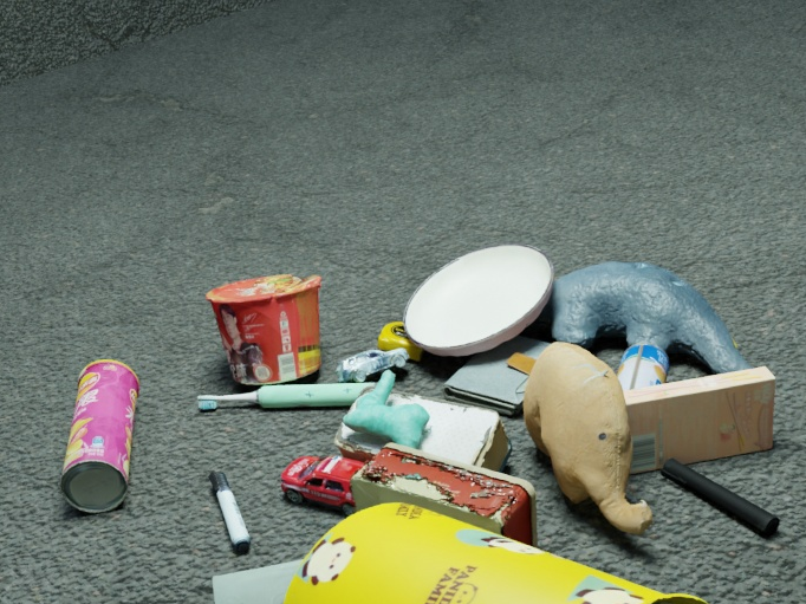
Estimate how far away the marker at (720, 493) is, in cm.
103.2
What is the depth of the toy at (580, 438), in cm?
103.7
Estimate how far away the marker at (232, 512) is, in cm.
110.8
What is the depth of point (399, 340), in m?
1.325
